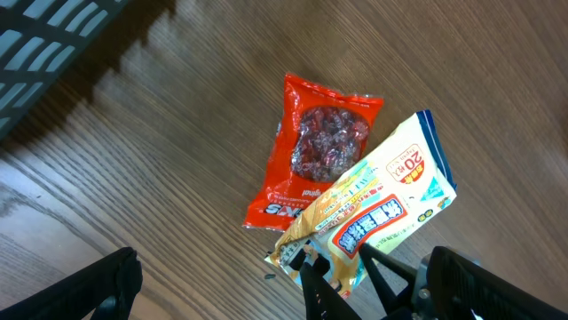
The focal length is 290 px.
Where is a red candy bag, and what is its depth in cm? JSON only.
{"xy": [328, 118], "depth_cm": 27.6}
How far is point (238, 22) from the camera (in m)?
0.28
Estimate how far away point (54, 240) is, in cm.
28.4
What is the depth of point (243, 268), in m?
0.33
